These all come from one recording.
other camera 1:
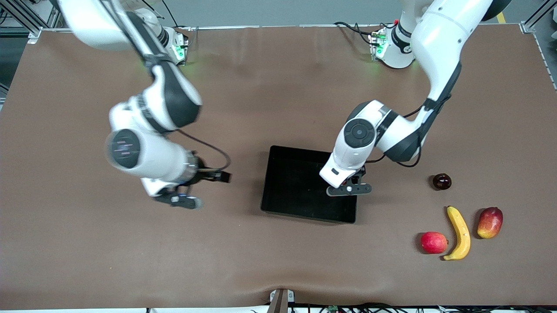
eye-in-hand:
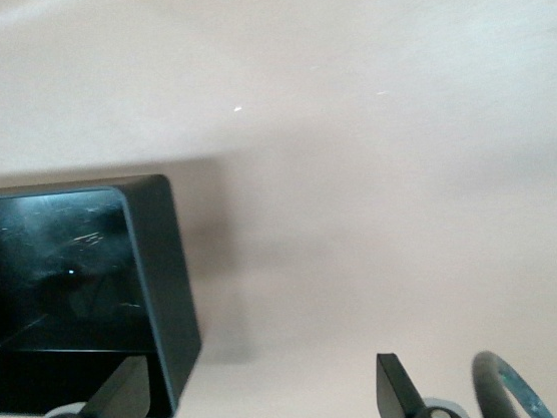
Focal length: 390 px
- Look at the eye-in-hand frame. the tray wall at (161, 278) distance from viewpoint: 36.3 centimeters.
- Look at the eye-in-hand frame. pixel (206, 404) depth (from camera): 50.2 centimeters.
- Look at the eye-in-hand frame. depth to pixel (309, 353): 45.3 centimeters.
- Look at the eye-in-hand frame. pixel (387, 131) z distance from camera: 37.2 centimeters.
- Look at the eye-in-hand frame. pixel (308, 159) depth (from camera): 39.4 centimeters.
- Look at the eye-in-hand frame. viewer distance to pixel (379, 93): 36.5 centimeters.
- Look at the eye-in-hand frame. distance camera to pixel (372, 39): 35.4 centimeters.
